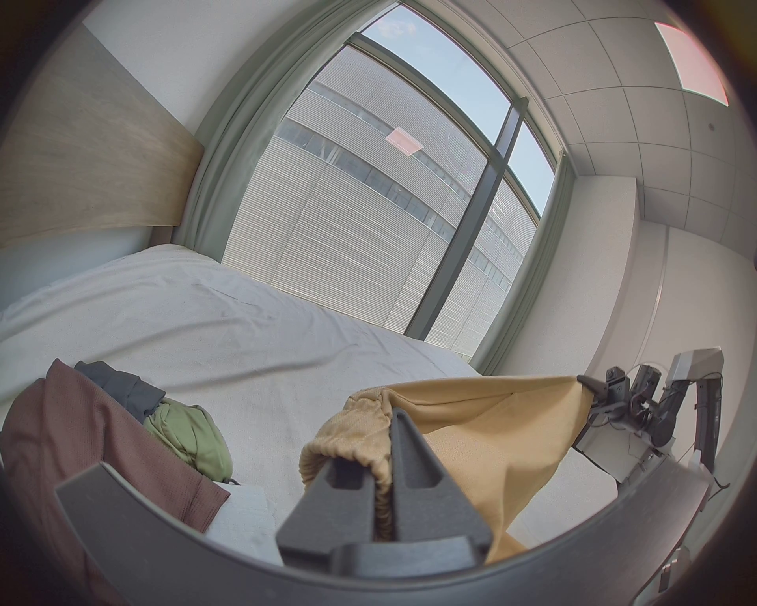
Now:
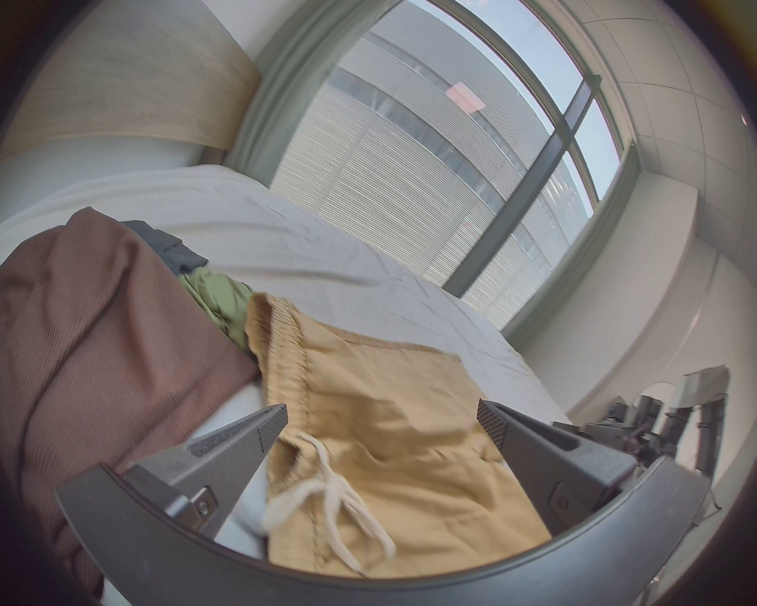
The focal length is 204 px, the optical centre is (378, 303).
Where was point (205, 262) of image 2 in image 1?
[163, 394]
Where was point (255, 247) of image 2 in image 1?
[207, 349]
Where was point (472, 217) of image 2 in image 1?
[427, 249]
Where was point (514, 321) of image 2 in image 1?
[486, 340]
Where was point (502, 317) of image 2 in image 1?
[474, 338]
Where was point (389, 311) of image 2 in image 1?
[348, 383]
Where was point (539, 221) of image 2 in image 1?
[491, 241]
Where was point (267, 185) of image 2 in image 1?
[220, 253]
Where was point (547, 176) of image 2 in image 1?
[490, 199]
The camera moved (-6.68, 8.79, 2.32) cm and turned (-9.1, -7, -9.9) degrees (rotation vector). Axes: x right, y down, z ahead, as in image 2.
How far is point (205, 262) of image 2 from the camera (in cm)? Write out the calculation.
Same point in image 1: (163, 394)
Lens distortion: too large to triangulate
Depth ≈ 18.7 cm
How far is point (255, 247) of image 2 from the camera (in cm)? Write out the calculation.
Same point in image 1: (207, 349)
Lens distortion: too large to triangulate
Depth ≈ 35.1 cm
